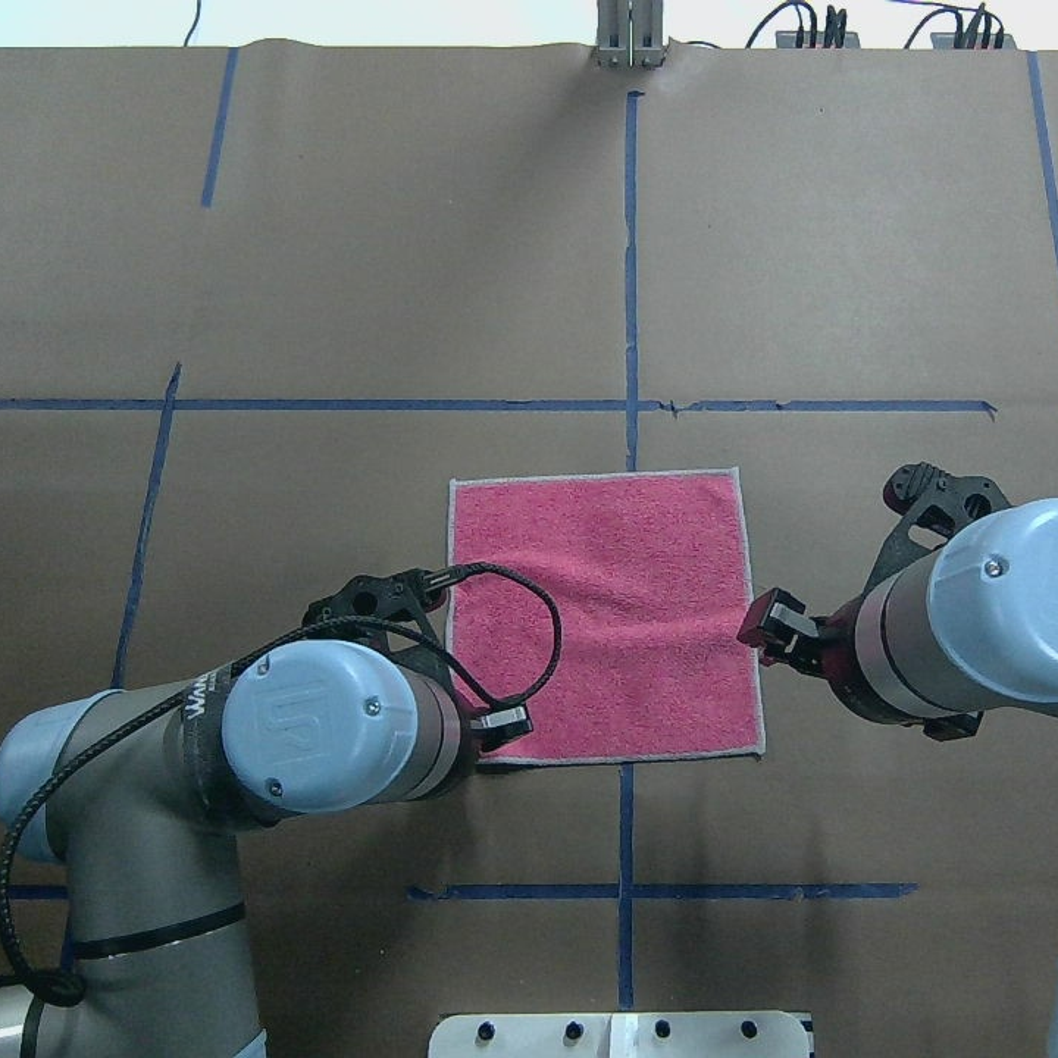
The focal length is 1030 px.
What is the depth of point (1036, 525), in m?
0.38
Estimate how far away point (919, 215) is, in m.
0.97
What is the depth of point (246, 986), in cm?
48.7
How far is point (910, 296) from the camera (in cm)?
93.9
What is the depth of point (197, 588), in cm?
83.0
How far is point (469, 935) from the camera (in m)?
0.74
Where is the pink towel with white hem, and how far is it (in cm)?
(607, 603), 82.9 cm
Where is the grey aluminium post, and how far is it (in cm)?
(629, 33), 98.9 cm
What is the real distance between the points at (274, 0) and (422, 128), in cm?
36.5
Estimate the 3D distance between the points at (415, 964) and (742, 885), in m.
0.24
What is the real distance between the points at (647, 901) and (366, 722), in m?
0.38
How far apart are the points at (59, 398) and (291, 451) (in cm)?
21.1
